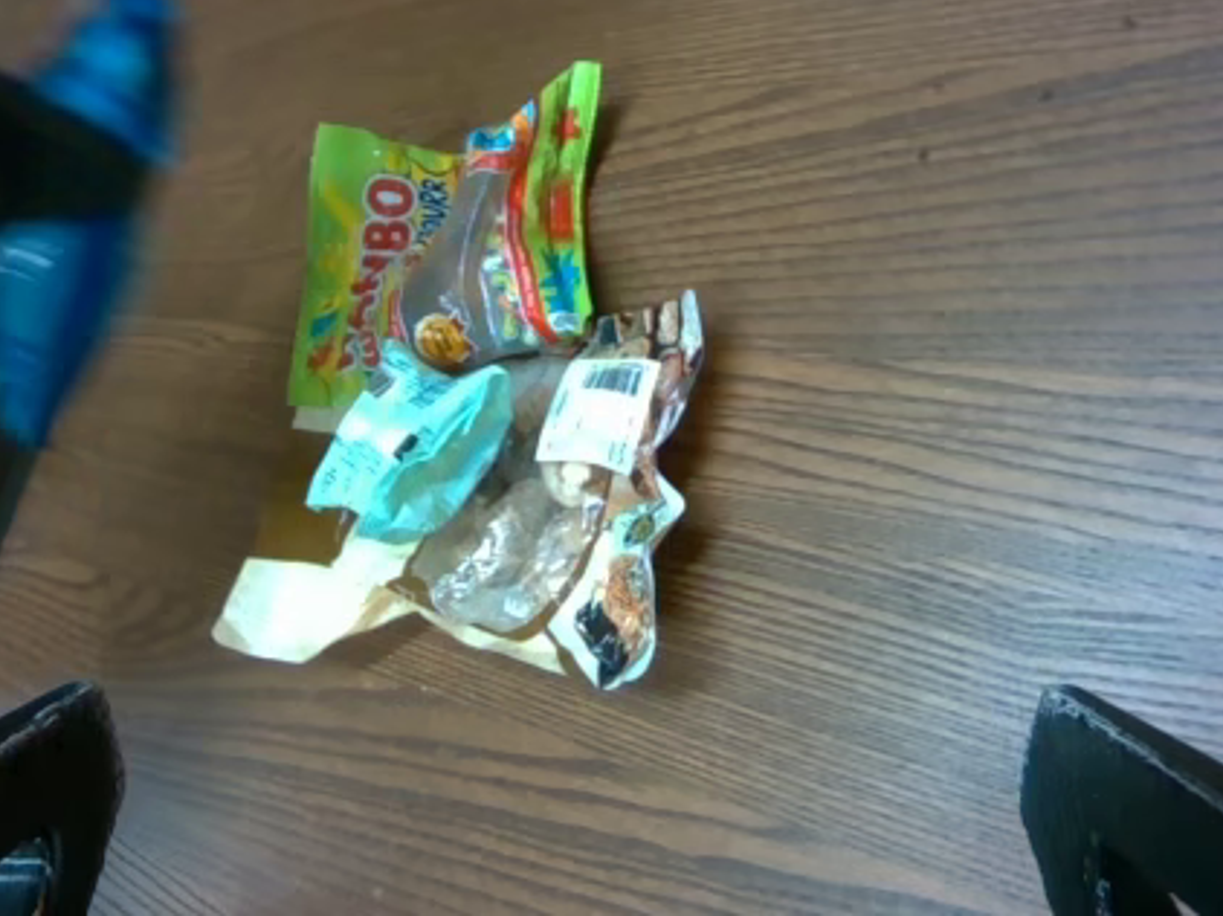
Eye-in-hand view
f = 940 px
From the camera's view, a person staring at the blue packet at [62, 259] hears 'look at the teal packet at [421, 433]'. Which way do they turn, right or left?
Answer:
right
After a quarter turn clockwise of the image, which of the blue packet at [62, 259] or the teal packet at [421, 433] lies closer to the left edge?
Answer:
the teal packet
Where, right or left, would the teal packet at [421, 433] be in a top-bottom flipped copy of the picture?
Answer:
left
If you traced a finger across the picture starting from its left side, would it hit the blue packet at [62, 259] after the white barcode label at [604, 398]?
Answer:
no
